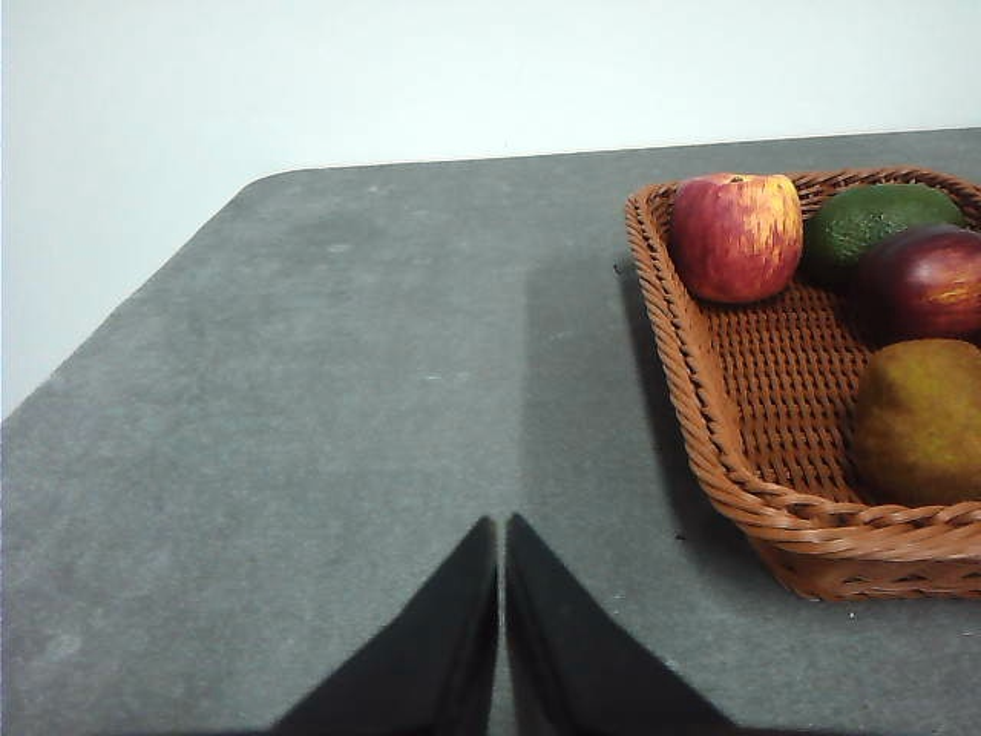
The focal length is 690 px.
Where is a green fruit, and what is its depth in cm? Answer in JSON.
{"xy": [860, 215], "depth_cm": 37.4}
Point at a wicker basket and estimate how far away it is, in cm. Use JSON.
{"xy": [764, 374], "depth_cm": 33.9}
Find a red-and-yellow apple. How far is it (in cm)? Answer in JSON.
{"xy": [738, 223], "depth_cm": 35.9}
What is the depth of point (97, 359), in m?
0.42
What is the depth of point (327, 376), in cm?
38.6
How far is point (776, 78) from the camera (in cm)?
66.6
